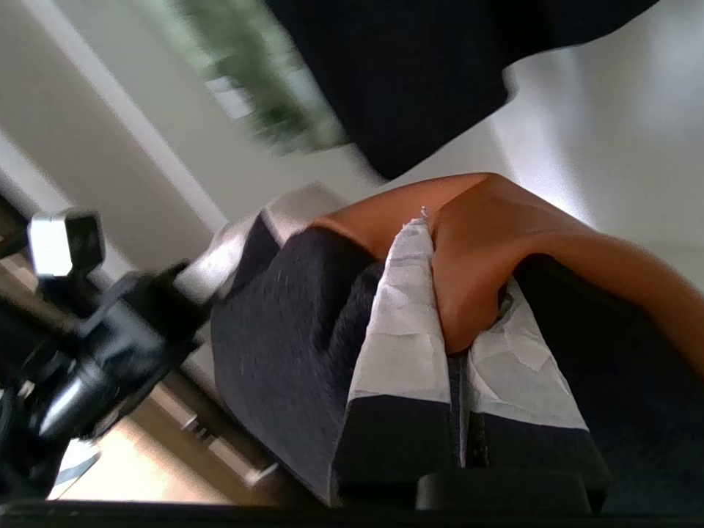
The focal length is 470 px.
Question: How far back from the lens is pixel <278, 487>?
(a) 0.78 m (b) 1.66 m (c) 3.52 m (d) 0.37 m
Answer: (a) 0.78 m

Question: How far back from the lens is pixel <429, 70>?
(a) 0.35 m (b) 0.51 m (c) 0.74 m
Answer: (a) 0.35 m

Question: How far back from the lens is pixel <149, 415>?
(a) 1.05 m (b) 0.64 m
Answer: (b) 0.64 m

